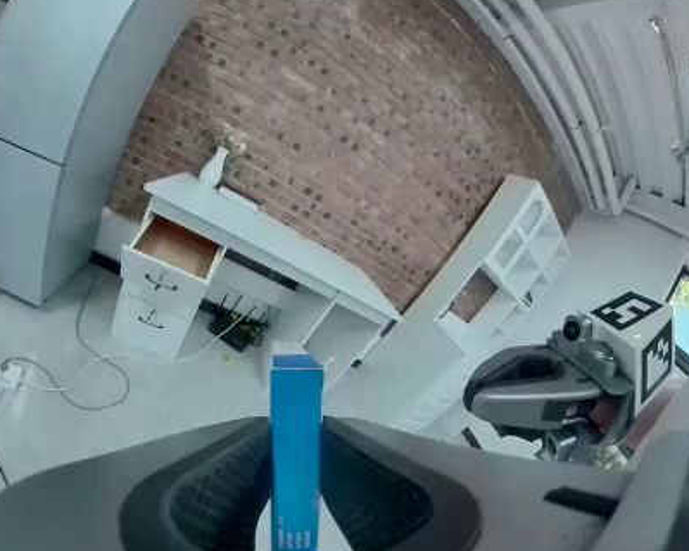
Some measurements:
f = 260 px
how far is the drawer seen at (175, 249) from point (280, 382) in real life
[cm] A rough figure will do. 110 cm
Which one is more in the foreground, point (280, 382) or the drawer seen at (175, 249)? Point (280, 382)
Which one's nearer, point (102, 161) or point (111, 180)? Point (102, 161)
Does point (208, 415) or point (413, 240) sit farther from the camera? Point (413, 240)
Camera distance of point (233, 337) (cm)? A rough figure will do. 152 cm
how far away is point (94, 190) from the camera in this shot
[cm] A rough figure will do. 91 cm
